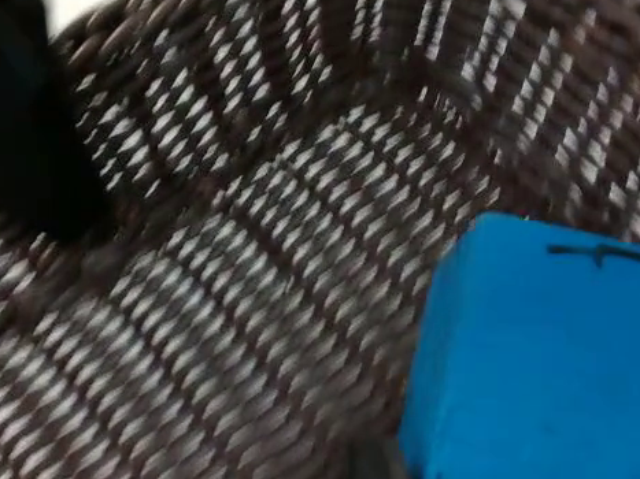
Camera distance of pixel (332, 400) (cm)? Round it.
About 26 cm from the camera.

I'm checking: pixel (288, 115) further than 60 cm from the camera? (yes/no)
no

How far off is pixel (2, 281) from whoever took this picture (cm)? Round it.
Maybe 26 cm.

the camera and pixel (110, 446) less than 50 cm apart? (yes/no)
yes

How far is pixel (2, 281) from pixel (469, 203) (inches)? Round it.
6 in

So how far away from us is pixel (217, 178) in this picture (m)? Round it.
About 0.29 m.

